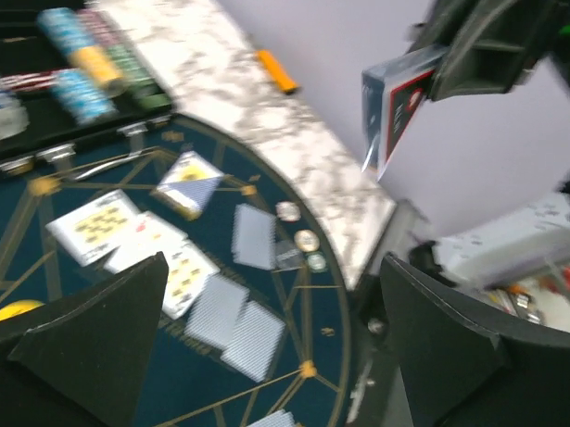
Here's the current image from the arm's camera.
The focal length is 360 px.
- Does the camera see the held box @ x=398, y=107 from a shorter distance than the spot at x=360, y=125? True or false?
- True
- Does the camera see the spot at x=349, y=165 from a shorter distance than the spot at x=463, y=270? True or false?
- False
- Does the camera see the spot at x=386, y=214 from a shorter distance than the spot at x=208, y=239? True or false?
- False
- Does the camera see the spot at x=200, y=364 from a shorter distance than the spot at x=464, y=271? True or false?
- True
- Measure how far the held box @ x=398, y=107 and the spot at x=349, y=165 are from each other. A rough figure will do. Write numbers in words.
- Seventy centimetres
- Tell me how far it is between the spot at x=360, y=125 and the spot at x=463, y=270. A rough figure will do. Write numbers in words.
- Forty-four centimetres
